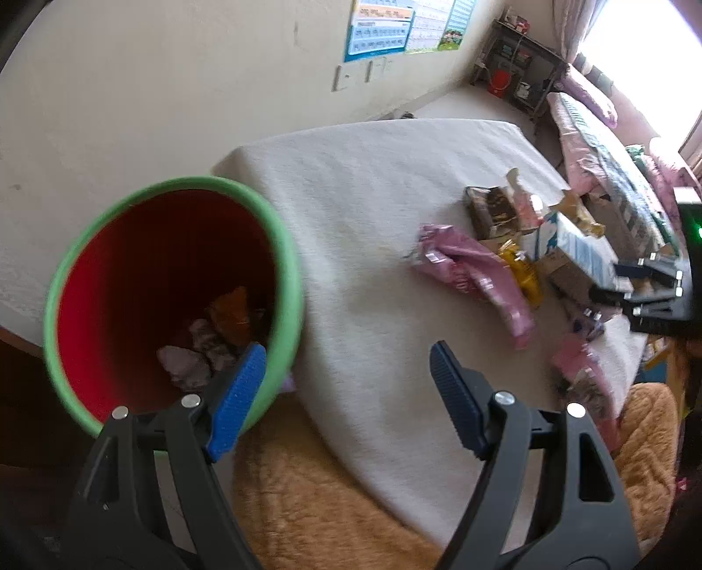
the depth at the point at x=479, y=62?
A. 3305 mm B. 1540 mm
B
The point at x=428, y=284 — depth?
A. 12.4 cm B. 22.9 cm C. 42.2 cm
B
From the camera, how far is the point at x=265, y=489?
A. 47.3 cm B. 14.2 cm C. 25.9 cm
B
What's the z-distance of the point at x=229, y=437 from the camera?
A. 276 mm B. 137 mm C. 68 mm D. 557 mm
C
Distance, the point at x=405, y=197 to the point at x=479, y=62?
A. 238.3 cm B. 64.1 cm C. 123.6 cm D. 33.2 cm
A
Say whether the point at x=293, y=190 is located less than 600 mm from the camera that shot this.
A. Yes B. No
A
